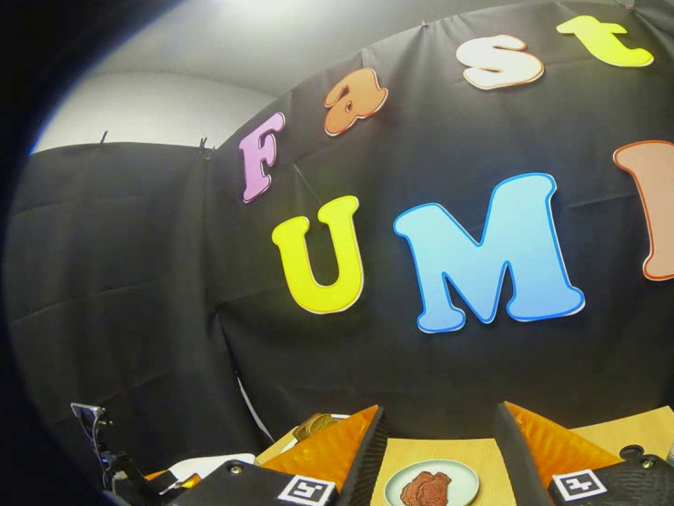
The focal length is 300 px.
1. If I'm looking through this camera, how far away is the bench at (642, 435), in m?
Looks like 0.20 m.
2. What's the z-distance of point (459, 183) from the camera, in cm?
Close to 51 cm.
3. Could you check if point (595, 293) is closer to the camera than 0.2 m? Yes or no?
No.
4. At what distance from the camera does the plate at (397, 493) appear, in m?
0.39 m from the camera.
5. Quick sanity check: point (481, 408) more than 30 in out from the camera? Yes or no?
No.
